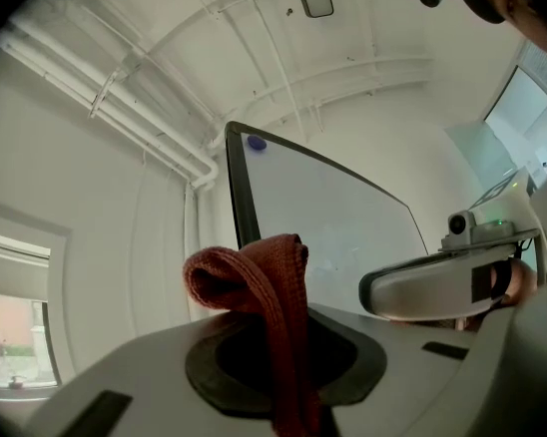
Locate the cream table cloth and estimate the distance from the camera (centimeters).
no cream table cloth visible
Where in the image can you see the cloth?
[259, 276]
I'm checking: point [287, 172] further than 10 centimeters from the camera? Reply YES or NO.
YES
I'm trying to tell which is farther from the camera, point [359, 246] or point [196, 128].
point [196, 128]
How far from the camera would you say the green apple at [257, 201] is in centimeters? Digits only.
can't see any green apple
